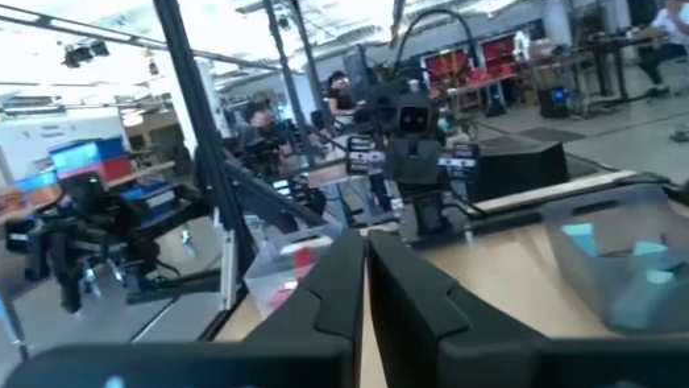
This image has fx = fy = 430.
Check if the spot at [311, 202] is closer to camera than the spot at [435, 103]. Format: JSON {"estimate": false}
Check whether the distance from the camera to the spot at [339, 25] is below 300 centimetres. Format: JSON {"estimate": false}
Estimate the distance between the camera and the spot at [369, 346]. In centimeters, please. Format: JSON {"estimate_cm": 50.1}
what depth is the spot at [610, 192] at
In centimeters, please. Format: JSON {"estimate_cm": 54.8}
Can you tell how far the spot at [486, 161] is from the camera in centimeters? Format: JSON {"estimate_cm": 264.0}
In this picture, how far from the camera is the spot at [669, 188] in centimeters? Format: JSON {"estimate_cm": 66.0}
Judging from the image, how far is the spot at [369, 346] from the spot at [669, 188] in centimeters? Format: JSON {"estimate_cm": 52.8}
